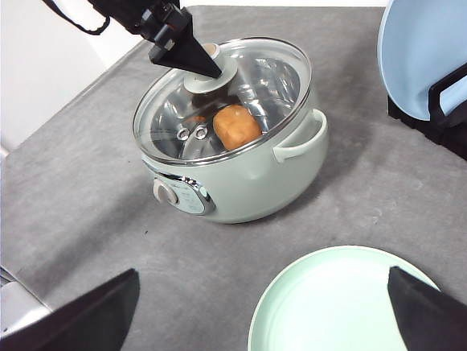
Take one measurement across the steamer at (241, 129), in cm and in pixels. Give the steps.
Actual size ≈ 22.2 cm
Edges: (142, 159), (316, 108)
Size in pixels = √((316 − 142)² + (159 − 108)²) = 181 px
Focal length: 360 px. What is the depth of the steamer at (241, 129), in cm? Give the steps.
Distance from the camera = focal length × actual size / size in pixels = 360 × 22.2 / 181 = 44.2 cm
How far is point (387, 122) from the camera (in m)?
0.54
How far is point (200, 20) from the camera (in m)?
0.95
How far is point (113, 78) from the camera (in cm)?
88.5
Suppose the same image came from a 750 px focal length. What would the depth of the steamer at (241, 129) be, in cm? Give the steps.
Distance from the camera = focal length × actual size / size in pixels = 750 × 22.2 / 181 = 92.0 cm
